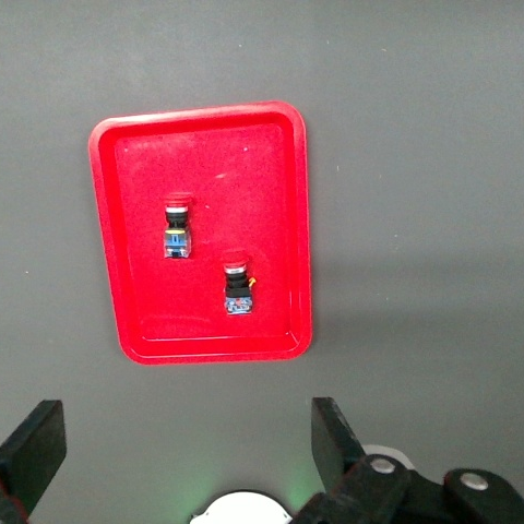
In gripper coordinates, the vertical delta from the gripper's pointing axis to the red tray at pixel column 213, row 165 is 15.8 centimeters up.
The forward offset of the red tray at pixel column 213, row 165 from the gripper's fingertips along the approach axis is 39.1 centimeters.
The off-center distance of the red tray at pixel column 213, row 165 from the gripper centerline is 0.6 centimeters right.
